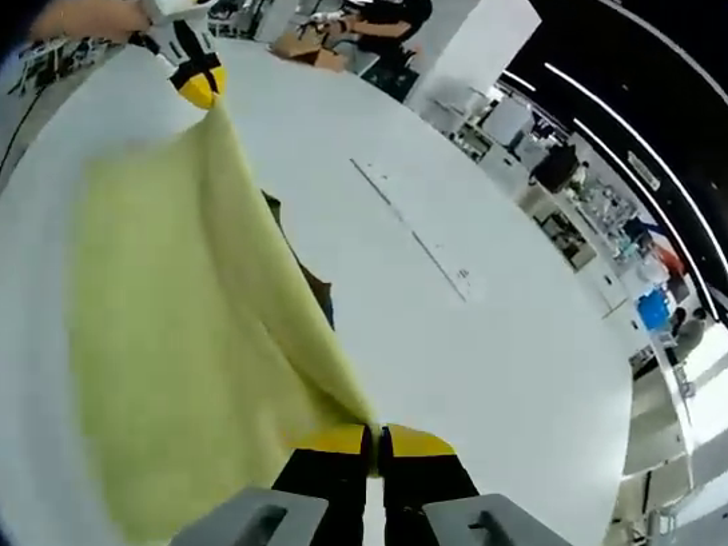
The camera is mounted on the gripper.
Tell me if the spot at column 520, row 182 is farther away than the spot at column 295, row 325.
yes
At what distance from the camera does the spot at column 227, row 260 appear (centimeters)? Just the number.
18.1
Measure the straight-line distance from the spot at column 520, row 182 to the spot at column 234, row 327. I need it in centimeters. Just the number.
224.8
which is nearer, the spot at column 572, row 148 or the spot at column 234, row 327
spot at column 234, row 327
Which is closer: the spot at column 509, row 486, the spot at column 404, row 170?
spot at column 509, row 486
